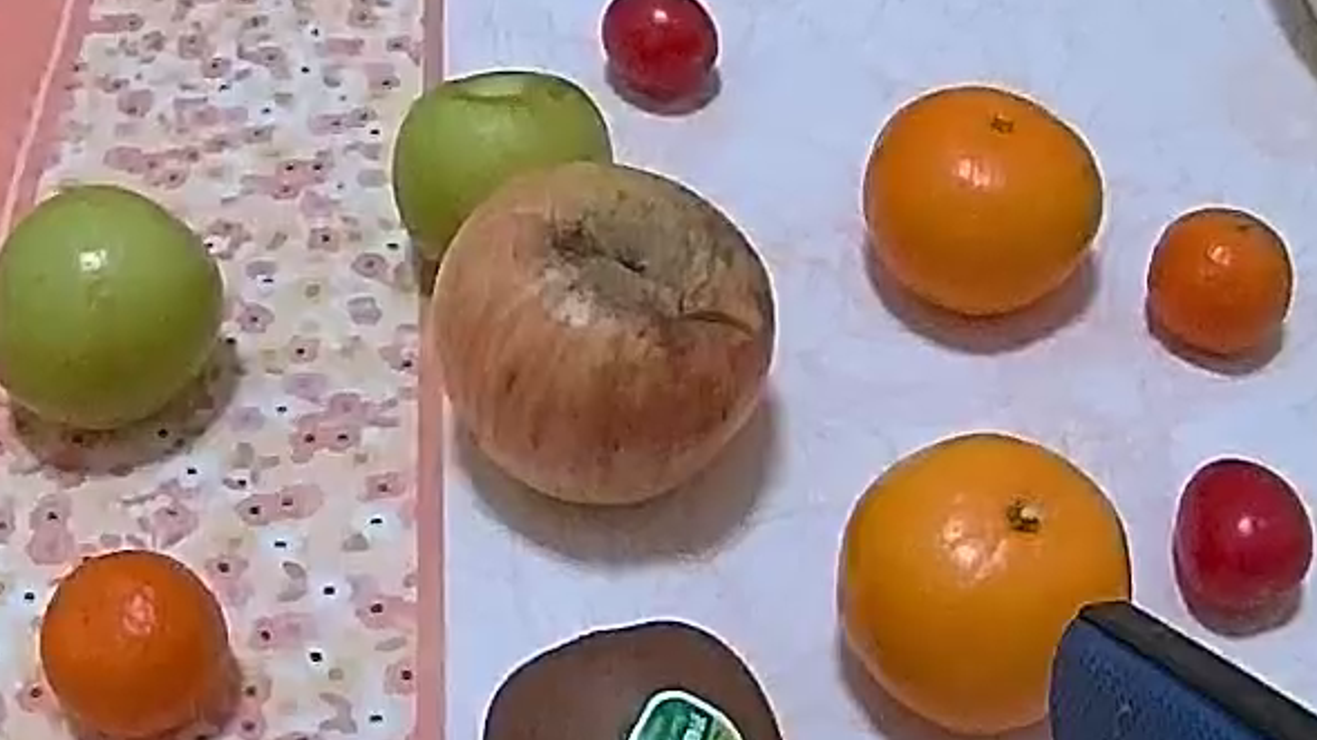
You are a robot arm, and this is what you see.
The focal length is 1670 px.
Operator: Answer with the object that is smaller in real life, the red apple at <1246, 539> or the blemished apple at <103, 296>.
Robot: The red apple
Operator: Direction check: does moving the blemished apple at <103, 296> to the red apple at <1246, 539> mean going left or right in the image?
Robot: Right
Operator: To place the red apple at <1246, 539> at the blemished apple at <103, 296>, would a person move it down or up in the picture?
Robot: Up
